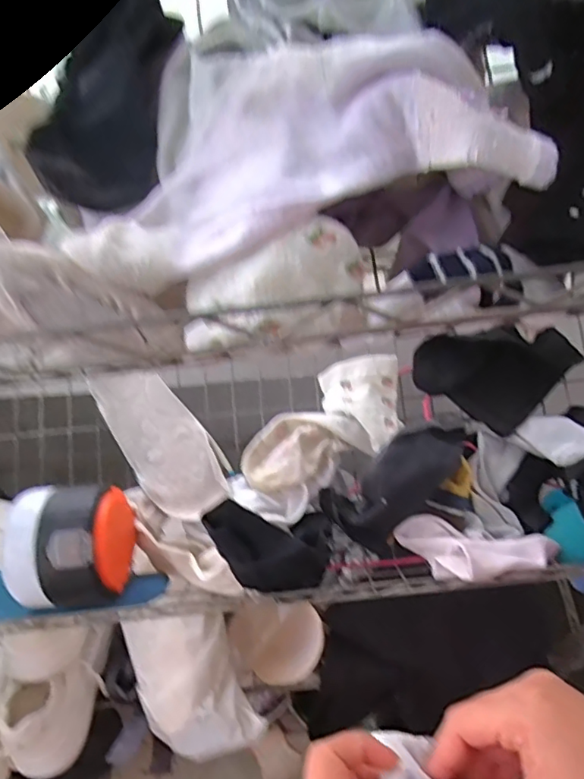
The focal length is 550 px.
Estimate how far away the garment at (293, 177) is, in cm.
28.7
